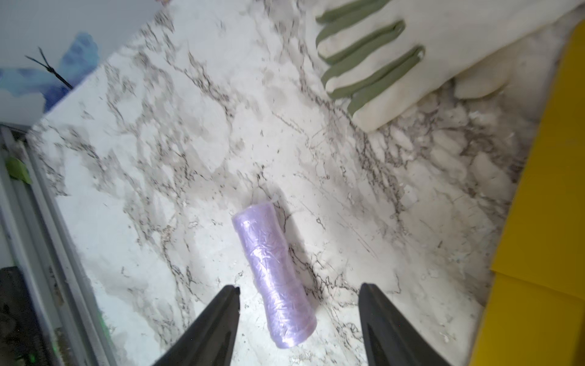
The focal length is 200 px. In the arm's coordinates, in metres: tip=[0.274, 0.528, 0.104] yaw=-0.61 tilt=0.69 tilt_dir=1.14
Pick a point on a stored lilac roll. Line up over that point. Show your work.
Stored lilac roll: at (291, 318)
Where the gripper would land: (309, 266)
Offset right in the picture ≈ -0.011 m
Offset up in the picture ≈ -0.030 m
Picture right, in the arm's axes = (cos(yaw), sin(yaw)) = (cos(-0.61), sin(-0.61)) = (0.820, -0.573)
Picture up, in the arm's axes = (-sin(yaw), cos(yaw)) = (0.573, 0.820)
Move = offset right × picture right + offset up × picture up = -0.011 × (0.820, -0.573) + (-0.030) × (0.573, 0.820) = (-0.026, -0.018) m
Target = tip + move = (0.274, 0.528) + (-0.026, -0.018) = (0.248, 0.510) m
Distance to move = √((-0.026)² + (-0.018)²) = 0.032 m
Lined up before moving (within 0.02 m)? 0.032 ≥ 0.02, so no
